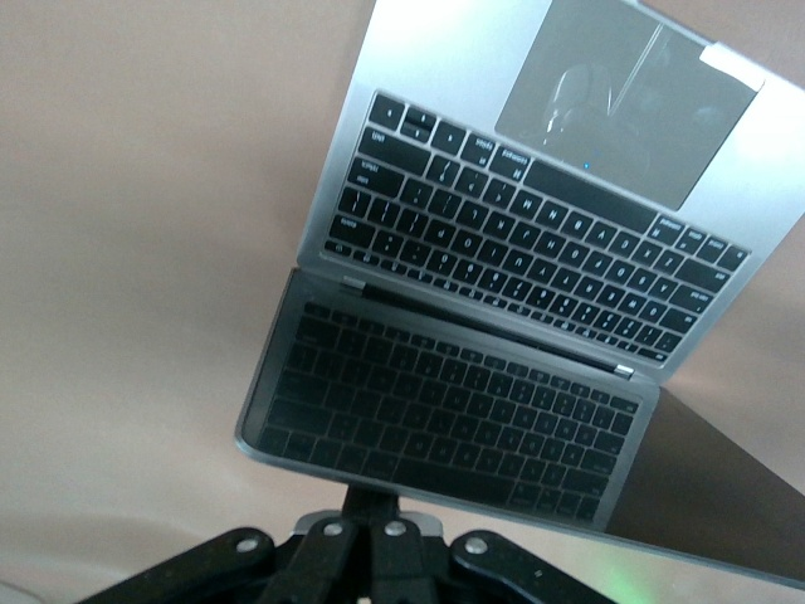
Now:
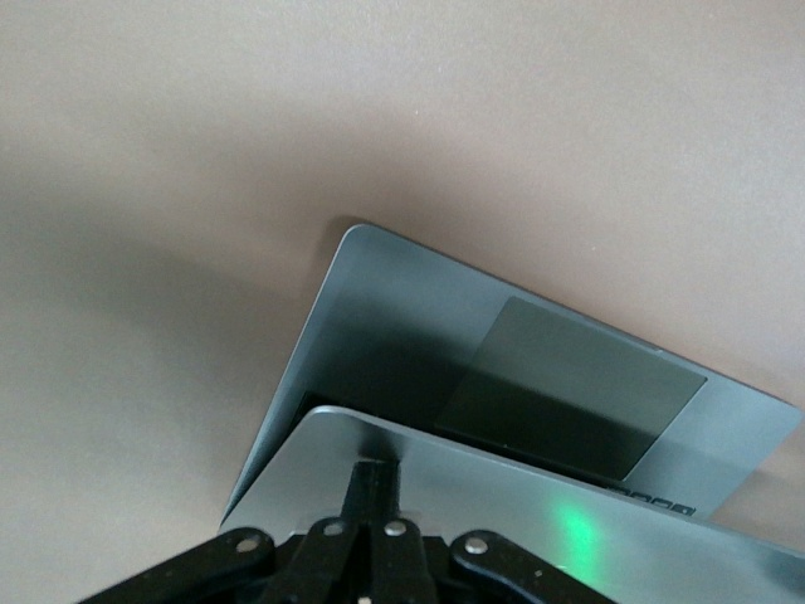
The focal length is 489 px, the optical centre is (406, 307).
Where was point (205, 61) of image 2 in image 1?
out of view
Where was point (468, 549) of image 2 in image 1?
on the gripper
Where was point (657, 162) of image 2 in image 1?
out of view
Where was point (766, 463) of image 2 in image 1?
out of view
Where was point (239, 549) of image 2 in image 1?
on the gripper
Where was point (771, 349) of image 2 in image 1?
out of view
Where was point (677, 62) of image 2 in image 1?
out of view
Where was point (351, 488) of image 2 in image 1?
on the gripper
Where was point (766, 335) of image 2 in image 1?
out of view
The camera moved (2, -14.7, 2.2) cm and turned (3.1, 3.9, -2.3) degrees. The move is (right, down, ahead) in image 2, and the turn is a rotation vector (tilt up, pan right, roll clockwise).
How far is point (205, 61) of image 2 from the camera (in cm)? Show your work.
Same point in image 1: out of view, so can't triangulate
Depth by eye ≈ 18.2 cm
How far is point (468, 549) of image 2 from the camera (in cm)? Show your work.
Same point in image 1: it moves with the camera, so can't triangulate
Depth by eye ≈ 10.7 cm
